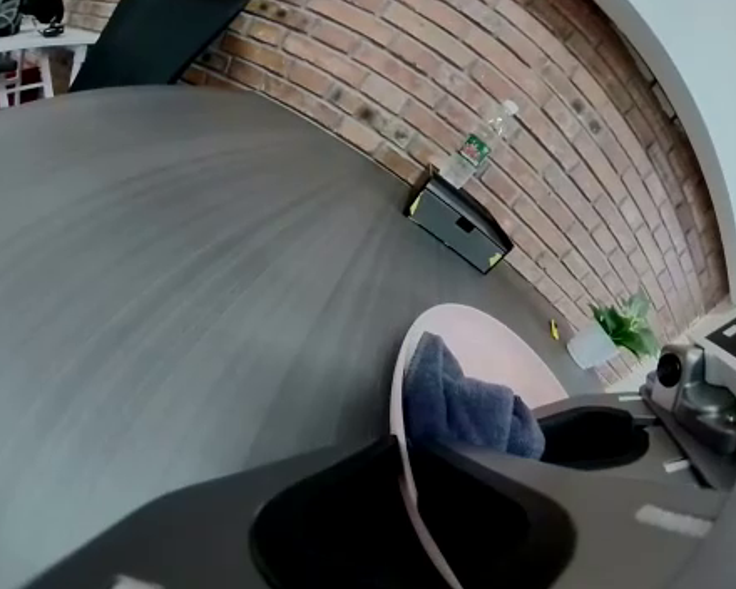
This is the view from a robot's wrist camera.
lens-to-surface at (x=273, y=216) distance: 22.3 cm
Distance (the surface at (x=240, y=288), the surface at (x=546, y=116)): 72.7 cm
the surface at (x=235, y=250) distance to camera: 17.1 cm
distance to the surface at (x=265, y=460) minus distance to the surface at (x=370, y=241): -19.6 cm
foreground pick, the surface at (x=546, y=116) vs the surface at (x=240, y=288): the surface at (x=240, y=288)
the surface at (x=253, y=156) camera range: 28.7 cm
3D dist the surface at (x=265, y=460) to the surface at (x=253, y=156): 32.4 cm
